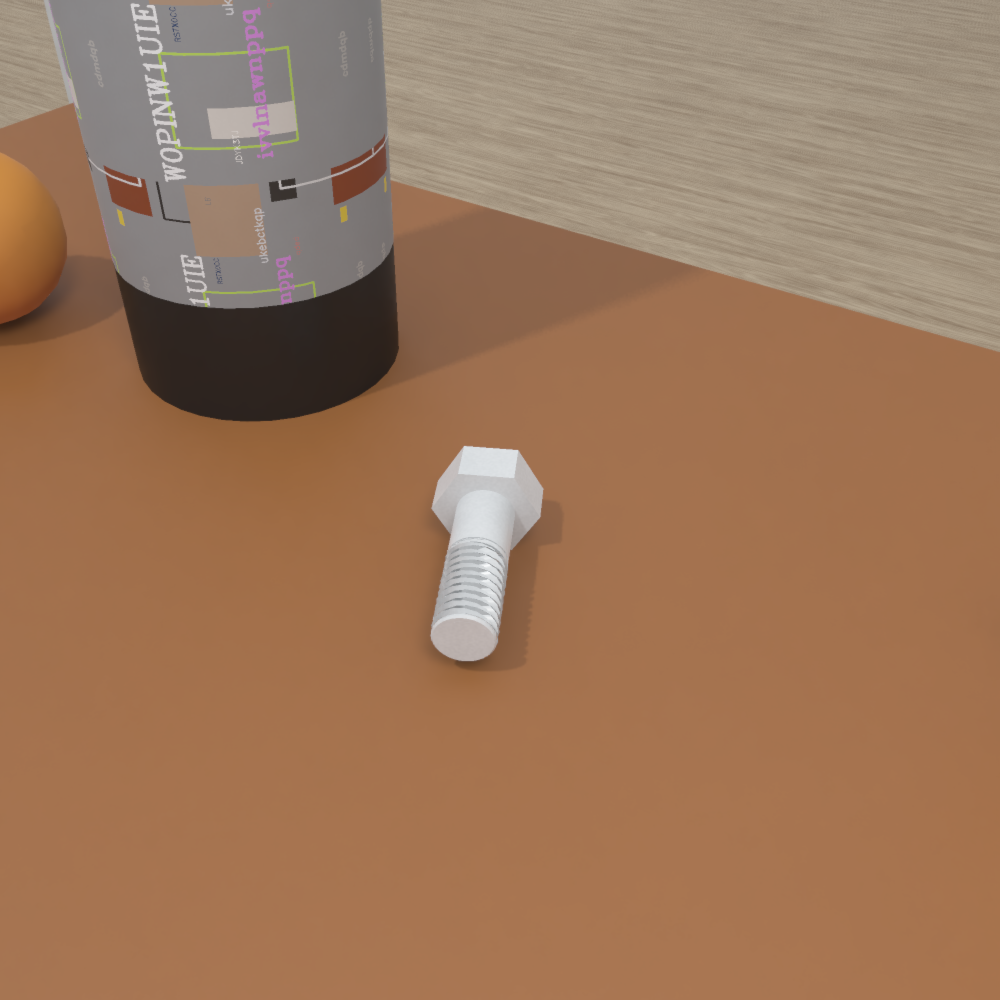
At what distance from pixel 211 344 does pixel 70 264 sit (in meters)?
0.133

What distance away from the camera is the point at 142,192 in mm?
277

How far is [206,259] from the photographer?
0.285m

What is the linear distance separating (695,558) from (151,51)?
188 mm

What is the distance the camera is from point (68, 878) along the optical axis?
0.202 metres

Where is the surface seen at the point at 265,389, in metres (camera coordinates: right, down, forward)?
(-0.072, -0.034, 0.313)

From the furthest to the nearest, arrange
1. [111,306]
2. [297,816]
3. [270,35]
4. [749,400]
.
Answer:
[111,306] > [749,400] > [270,35] > [297,816]

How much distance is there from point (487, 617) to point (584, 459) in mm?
88

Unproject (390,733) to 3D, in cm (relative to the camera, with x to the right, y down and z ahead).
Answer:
(-2.5, 5.2, 23.0)

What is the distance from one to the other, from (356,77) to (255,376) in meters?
0.091

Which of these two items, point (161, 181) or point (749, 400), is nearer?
point (161, 181)

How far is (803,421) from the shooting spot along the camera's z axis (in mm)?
326

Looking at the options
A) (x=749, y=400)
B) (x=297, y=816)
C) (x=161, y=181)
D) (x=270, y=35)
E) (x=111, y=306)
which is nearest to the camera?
(x=297, y=816)

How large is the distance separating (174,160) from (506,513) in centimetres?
12.6

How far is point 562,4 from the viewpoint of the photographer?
341.5 centimetres

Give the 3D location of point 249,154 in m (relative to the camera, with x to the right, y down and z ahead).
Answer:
(-0.065, -0.090, 0.267)

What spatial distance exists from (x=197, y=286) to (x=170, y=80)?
57 mm

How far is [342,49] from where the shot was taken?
26.7 cm

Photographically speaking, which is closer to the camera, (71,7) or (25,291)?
(71,7)

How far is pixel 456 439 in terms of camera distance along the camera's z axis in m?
0.315

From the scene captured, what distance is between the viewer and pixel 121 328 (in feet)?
1.187

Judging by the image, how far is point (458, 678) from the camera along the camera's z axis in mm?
242
